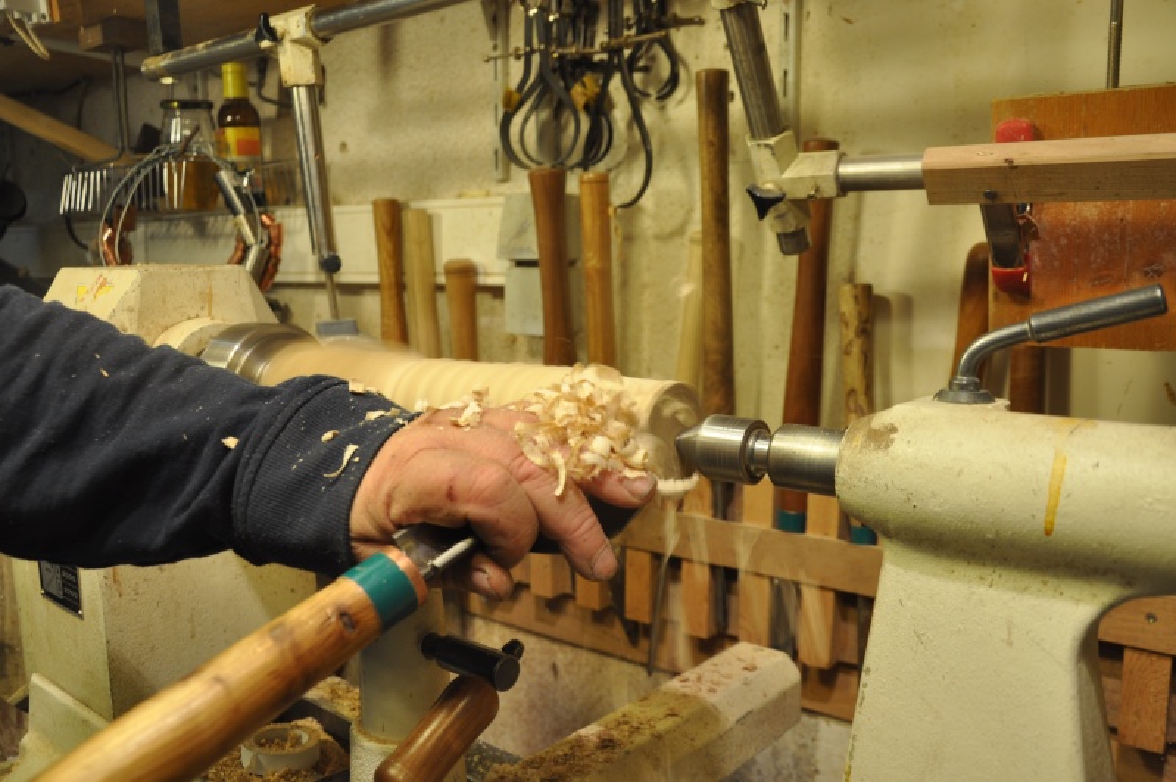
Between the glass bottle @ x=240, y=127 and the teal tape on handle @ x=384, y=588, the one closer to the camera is the teal tape on handle.
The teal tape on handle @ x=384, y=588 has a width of 2.2 centimeters.
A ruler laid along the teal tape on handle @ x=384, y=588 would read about 3.6 centimeters.
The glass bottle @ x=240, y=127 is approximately 5.2 centimeters in width.
